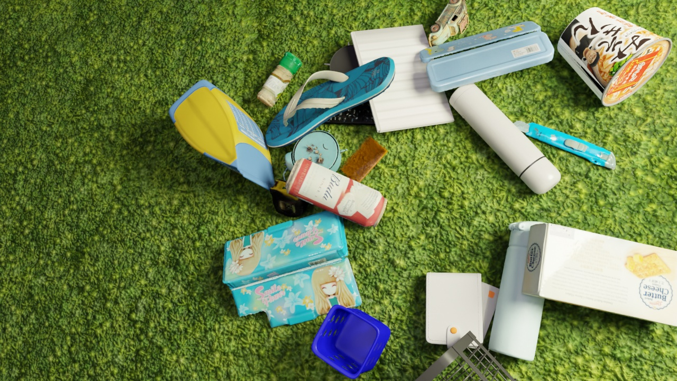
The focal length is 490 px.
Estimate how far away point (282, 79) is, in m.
0.948
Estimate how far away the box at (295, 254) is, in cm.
85.2
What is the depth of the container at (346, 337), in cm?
76.3
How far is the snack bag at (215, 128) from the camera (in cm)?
89.0
